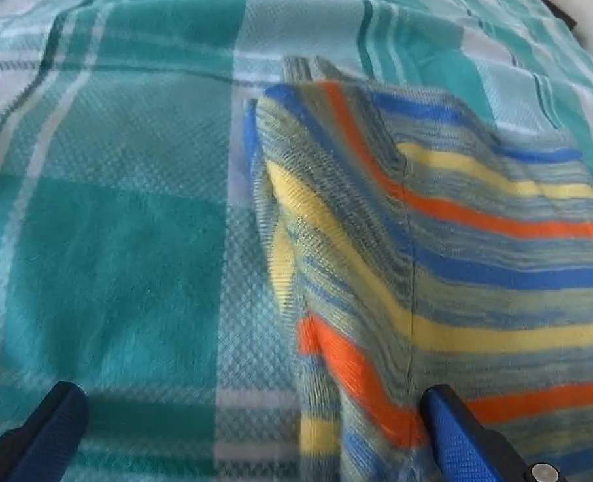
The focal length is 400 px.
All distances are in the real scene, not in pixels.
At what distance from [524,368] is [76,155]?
0.179 m

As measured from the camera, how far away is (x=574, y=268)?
158 mm

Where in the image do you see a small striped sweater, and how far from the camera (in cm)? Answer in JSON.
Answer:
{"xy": [484, 256], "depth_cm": 15.0}

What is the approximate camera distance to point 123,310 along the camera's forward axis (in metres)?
0.108

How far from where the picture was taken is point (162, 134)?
0.145m

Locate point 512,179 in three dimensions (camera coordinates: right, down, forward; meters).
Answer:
(0.114, -0.034, 0.189)

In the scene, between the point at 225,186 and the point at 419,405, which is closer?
the point at 419,405

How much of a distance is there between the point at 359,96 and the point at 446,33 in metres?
0.167

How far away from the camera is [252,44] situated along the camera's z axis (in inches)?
7.66

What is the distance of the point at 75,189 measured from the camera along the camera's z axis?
0.396ft

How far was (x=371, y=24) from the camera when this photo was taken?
237 mm

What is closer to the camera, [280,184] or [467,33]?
[280,184]

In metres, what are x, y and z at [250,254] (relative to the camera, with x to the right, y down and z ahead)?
(-0.015, 0.004, 0.130)

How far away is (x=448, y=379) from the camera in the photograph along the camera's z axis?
118 millimetres

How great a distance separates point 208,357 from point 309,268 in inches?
1.50

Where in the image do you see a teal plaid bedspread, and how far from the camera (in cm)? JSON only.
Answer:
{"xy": [60, 230], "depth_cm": 11.2}

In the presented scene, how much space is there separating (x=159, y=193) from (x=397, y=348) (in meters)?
0.092

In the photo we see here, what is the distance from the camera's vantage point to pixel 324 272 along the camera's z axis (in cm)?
11.0

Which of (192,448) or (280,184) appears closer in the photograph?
(192,448)
